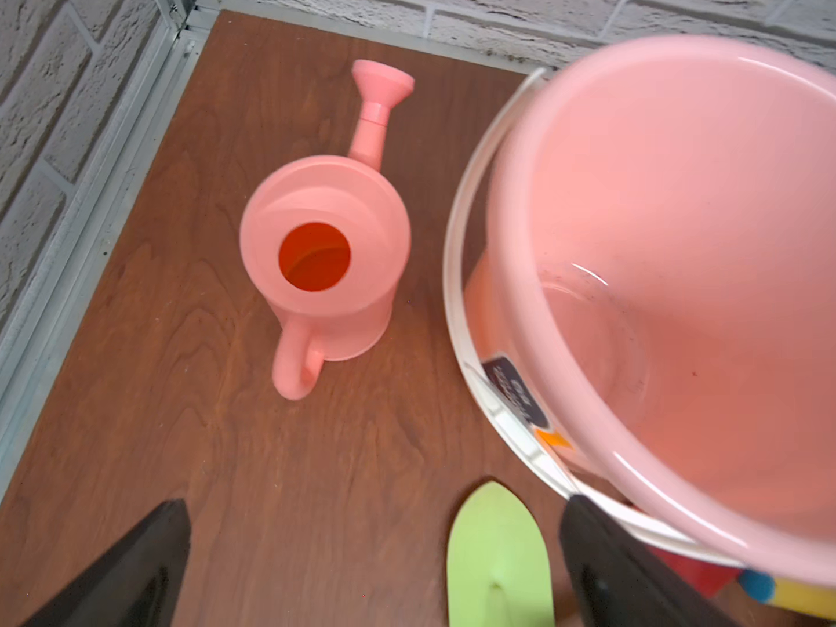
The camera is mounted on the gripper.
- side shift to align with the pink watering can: 3.1 cm to the left
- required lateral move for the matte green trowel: right
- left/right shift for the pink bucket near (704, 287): 21.1 cm to the right
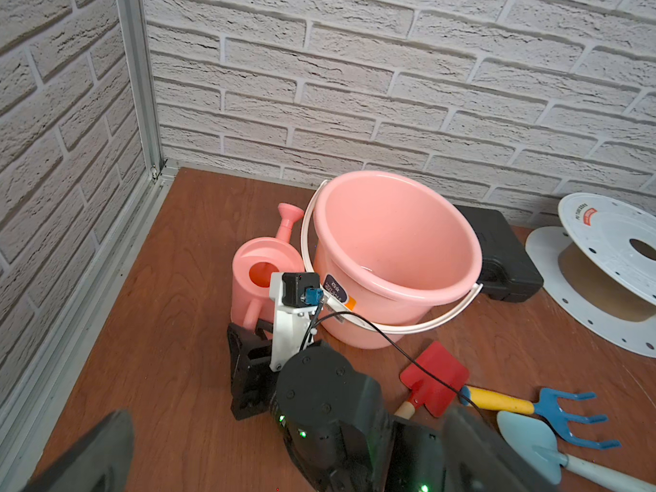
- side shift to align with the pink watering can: 3.2 cm to the left
